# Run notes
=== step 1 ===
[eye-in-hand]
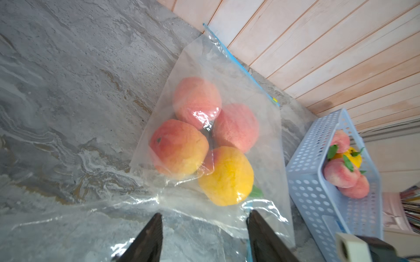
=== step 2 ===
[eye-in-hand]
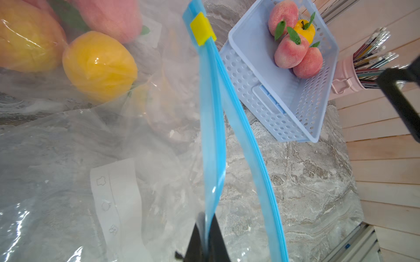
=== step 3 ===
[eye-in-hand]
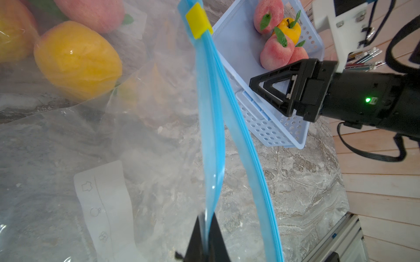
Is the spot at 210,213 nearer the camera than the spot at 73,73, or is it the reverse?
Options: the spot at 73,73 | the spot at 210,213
the spot at 210,213
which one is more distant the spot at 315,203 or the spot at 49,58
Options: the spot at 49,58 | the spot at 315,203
the spot at 315,203
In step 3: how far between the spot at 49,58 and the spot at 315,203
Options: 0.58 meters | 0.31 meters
0.58 meters
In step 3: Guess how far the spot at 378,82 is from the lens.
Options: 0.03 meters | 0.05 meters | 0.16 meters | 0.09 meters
0.16 meters
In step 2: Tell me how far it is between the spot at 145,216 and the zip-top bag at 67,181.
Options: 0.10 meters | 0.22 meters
0.10 meters
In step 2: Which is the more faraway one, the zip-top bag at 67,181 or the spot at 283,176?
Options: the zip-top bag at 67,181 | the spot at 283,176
the spot at 283,176
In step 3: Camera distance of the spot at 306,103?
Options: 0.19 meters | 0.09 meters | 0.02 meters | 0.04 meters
0.19 meters
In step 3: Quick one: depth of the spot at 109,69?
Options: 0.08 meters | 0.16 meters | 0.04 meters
0.16 meters
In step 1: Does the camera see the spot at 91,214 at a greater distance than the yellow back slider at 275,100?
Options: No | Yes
No
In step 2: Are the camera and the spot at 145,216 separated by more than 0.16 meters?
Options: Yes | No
Yes
